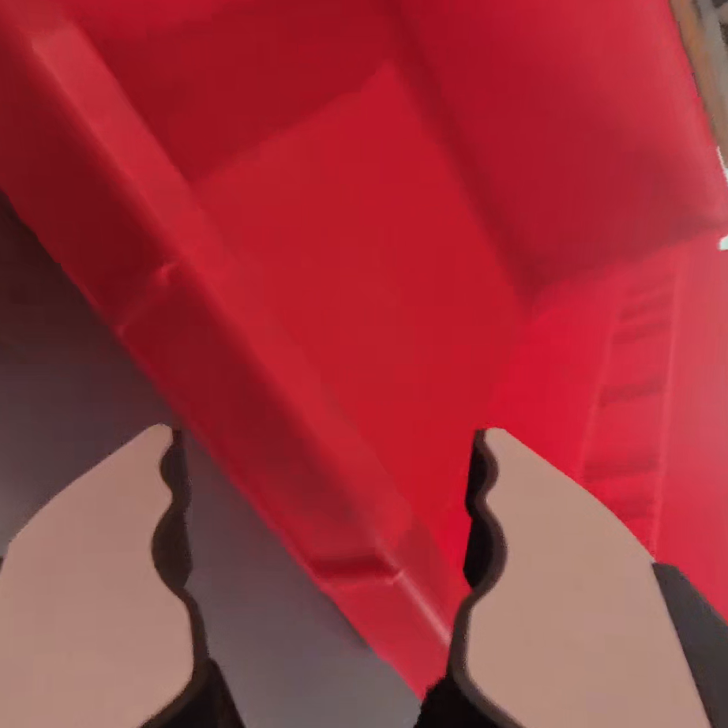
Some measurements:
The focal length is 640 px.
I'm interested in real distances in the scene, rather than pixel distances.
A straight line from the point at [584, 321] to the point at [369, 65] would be 15 cm long.
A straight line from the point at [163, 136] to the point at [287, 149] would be 6 cm long.
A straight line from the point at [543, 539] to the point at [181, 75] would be 18 cm long.
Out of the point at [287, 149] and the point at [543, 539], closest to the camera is the point at [543, 539].
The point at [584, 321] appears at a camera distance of 32 cm.
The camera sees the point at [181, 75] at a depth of 21 cm.
